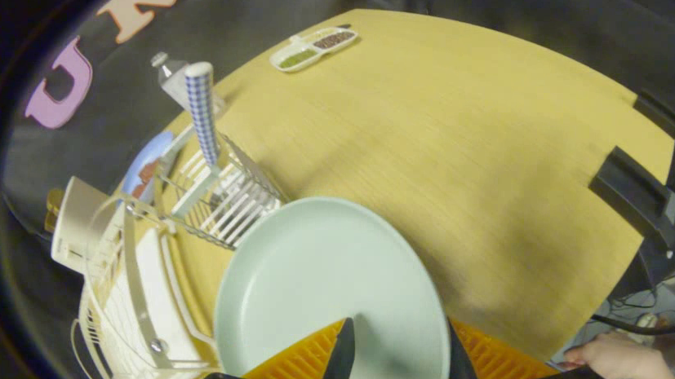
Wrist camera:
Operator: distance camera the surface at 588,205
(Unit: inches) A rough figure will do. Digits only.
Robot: 5
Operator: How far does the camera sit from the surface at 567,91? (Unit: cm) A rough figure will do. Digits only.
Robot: 20
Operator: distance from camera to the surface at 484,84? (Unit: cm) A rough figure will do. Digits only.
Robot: 25
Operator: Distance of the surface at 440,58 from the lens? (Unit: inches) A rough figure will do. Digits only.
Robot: 12
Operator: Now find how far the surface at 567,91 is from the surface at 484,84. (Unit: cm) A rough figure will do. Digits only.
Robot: 10
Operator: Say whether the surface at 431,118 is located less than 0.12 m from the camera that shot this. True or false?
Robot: false
